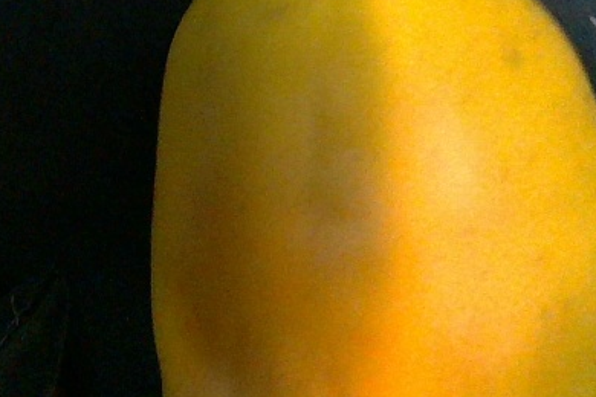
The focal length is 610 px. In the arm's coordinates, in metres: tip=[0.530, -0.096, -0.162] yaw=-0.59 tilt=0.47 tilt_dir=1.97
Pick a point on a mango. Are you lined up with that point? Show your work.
Mango: at (388, 223)
Where the gripper would land: (314, 290)
Offset right in the image: about 0.017 m
Offset up in the image: about 0.027 m
Image right, in the arm's axes = (cos(yaw), sin(yaw)) = (cos(-0.59), sin(-0.59)) = (0.831, -0.556)
Image up, in the arm's axes = (-sin(yaw), cos(yaw)) = (0.556, 0.831)
Move = offset right * image right + offset up * image up = 0.017 * (0.831, -0.556) + 0.027 * (0.556, 0.831) = (0.029, 0.013) m
Goal = tip + move = (0.530, -0.096) + (0.029, 0.013) = (0.559, -0.083) m
Distance to move = sqrt(0.029^2 + 0.013^2) = 0.032 m
Lined up (within 0.02 m)? 0.032 >= 0.02, so no
